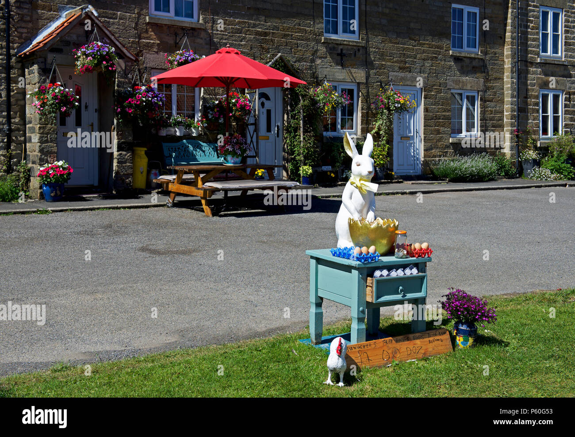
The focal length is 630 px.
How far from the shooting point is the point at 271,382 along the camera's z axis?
4.11 m

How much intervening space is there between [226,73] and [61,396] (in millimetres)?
8669

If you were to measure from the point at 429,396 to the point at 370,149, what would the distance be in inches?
78.8

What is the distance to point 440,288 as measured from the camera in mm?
6711

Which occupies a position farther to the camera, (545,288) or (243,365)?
(545,288)

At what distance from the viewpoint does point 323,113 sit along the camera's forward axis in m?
17.3

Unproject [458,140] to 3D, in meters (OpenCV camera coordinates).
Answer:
(5.62, -2.56, 20.59)

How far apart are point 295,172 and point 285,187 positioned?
4685 mm

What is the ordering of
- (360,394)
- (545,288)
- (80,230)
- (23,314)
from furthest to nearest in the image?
(80,230) > (545,288) > (23,314) > (360,394)

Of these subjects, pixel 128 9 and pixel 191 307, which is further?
pixel 128 9

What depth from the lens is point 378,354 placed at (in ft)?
14.6

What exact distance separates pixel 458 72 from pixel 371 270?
17.6 meters

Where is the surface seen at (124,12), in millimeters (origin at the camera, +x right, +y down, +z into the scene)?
(-3869, -4879, 14820)

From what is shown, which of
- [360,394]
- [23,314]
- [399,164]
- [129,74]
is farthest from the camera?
[399,164]

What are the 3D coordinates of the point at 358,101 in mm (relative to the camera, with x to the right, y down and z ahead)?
(2127, -3490, 18641)

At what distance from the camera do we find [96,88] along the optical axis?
14812mm

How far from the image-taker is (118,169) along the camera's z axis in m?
14.0

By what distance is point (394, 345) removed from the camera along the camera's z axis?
454cm

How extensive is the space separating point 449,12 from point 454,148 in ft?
14.4

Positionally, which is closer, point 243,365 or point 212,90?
point 243,365

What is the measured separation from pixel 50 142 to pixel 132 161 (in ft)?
6.66

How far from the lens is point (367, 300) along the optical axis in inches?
177

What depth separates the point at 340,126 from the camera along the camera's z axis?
18578 mm
